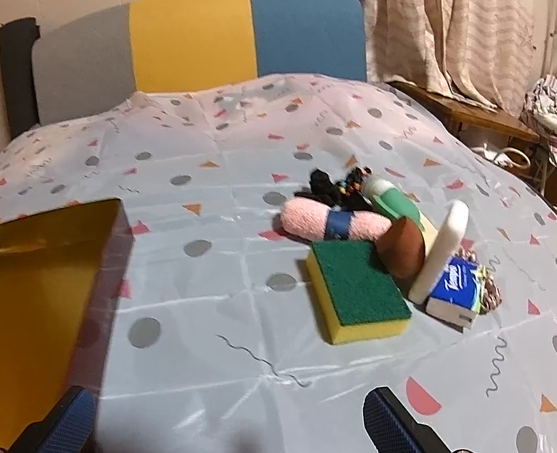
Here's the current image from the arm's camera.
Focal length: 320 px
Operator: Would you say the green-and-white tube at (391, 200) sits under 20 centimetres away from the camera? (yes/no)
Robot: No.
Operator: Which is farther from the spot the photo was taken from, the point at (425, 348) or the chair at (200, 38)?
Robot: chair at (200, 38)
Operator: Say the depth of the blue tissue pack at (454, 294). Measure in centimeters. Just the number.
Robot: 26.7
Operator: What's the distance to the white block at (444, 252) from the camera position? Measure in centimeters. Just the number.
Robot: 25.4
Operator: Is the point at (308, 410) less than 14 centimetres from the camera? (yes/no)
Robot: No.
